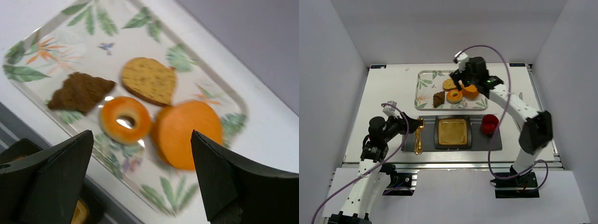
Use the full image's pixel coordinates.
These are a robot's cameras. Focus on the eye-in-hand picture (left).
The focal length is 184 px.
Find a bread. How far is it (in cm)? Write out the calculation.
Position in the image: (149, 81)
Opposite edges: (122, 68), (174, 91)
Span in pixels = sqrt((174 - 122)^2 + (91 - 68)^2) = 57 px
Real span: about 11.3 cm
Distance from the camera = focal length * real span / span in pixels = 184 * 11.3 / 57 = 36.5 cm
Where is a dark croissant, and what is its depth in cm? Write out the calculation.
Position in the image: (79, 92)
Opposite edges: (64, 81), (95, 106)
Span in pixels = sqrt((95 - 64)^2 + (106 - 81)^2) = 40 px
Real span: about 6.7 cm
Distance from the camera = focal length * real span / span in pixels = 184 * 6.7 / 40 = 30.8 cm
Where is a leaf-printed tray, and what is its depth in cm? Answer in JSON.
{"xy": [42, 42], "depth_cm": 35.8}
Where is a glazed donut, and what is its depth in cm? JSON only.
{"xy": [125, 119], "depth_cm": 34.0}
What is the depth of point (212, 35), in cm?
44.8
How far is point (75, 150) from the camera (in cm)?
11.4
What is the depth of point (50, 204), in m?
0.086
